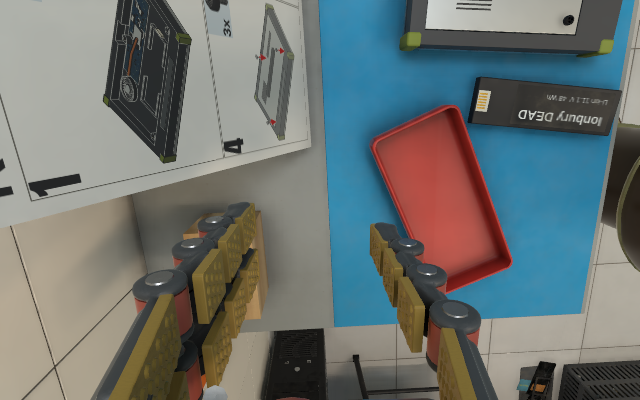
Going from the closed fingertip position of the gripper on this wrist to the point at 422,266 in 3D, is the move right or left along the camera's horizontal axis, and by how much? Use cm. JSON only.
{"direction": "right", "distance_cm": 4.3}

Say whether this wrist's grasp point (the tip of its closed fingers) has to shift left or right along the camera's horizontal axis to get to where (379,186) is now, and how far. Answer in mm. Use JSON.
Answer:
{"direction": "right", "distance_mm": 75}

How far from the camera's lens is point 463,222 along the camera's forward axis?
42.2cm

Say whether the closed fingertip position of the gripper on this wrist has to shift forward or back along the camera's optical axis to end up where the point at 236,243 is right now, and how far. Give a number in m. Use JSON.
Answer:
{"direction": "back", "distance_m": 0.025}

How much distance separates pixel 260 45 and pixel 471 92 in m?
0.238

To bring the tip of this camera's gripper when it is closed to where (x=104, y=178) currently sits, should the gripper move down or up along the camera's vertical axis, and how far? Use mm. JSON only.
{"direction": "up", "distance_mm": 40}

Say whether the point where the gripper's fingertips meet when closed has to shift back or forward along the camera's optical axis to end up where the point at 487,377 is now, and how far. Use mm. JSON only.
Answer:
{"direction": "back", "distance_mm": 80}

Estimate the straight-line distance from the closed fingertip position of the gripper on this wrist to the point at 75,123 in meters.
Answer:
0.144

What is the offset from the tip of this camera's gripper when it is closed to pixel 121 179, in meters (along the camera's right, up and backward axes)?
(-0.116, 0.039, -0.039)

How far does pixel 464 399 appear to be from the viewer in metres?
0.075

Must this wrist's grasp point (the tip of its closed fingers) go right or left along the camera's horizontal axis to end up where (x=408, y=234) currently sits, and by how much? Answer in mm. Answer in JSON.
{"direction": "right", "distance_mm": 109}

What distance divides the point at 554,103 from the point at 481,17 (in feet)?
0.430

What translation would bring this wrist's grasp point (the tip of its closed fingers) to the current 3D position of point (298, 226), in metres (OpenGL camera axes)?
(-0.024, -0.006, -0.259)

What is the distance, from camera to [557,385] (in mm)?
1537

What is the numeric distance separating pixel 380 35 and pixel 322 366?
114.4 centimetres

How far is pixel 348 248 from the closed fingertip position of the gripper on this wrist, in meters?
0.271

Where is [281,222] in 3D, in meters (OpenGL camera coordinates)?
(-0.048, -0.028, -0.424)

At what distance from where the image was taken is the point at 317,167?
0.407m

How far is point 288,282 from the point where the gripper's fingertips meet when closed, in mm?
294

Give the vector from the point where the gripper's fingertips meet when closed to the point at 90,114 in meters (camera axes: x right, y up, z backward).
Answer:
(-0.123, 0.074, -0.021)
